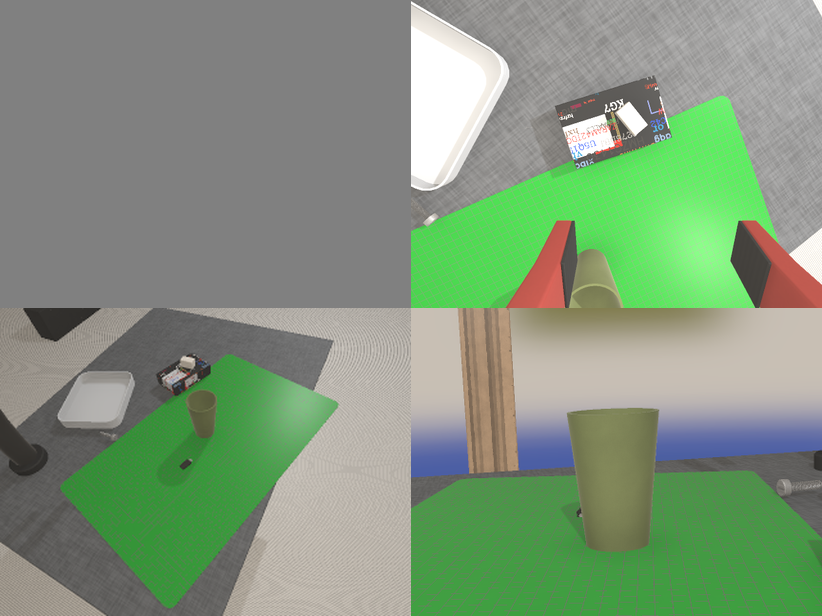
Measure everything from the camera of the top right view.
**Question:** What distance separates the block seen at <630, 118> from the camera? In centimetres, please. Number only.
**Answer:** 35.0

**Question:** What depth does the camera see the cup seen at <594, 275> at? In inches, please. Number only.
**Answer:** 13.4

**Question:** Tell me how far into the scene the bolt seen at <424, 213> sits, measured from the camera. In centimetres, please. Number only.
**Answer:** 38.0

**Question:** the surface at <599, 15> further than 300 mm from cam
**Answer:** yes

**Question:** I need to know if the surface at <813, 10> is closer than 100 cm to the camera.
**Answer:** yes

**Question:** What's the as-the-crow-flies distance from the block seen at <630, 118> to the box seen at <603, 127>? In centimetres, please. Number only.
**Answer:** 4.4

